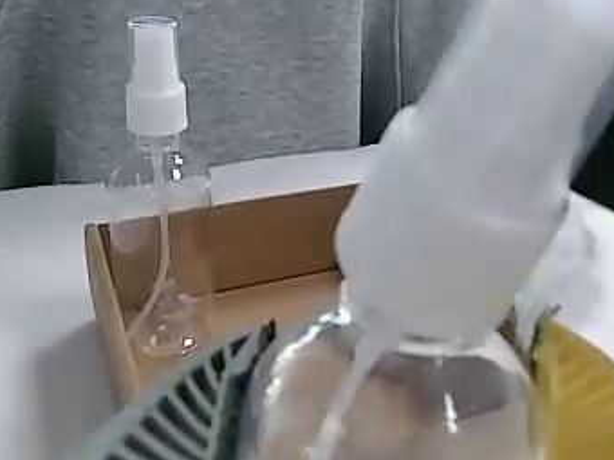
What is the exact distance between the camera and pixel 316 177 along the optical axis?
0.53m

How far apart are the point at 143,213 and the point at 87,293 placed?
0.09m

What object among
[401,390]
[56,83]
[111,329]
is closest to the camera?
[401,390]

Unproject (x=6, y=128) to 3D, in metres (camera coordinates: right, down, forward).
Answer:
(-0.177, -0.060, 0.492)

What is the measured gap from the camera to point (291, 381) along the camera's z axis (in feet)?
0.42

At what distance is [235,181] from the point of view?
51.3cm

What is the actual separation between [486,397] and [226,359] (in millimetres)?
41

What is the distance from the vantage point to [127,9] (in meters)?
0.46

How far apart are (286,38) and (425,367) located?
1.324 feet

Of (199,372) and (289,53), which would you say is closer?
(199,372)

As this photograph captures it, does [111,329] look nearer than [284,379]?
No

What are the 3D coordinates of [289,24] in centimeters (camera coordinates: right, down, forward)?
(-1.1, -12.7, 49.7)

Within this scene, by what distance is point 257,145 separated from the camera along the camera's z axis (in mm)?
533

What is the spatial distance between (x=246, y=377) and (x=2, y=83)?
1.282 feet

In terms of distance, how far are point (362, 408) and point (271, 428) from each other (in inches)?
0.58

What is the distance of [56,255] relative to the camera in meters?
0.42

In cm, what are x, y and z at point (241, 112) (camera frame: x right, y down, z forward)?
(-4.2, -7.4, 51.7)

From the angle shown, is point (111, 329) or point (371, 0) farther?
point (371, 0)

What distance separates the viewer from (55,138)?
0.50m

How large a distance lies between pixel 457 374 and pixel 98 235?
0.820ft

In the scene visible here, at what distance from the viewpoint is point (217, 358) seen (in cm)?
13.5

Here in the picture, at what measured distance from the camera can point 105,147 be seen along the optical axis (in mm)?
500

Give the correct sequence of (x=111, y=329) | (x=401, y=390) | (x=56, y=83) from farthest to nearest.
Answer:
1. (x=56, y=83)
2. (x=111, y=329)
3. (x=401, y=390)
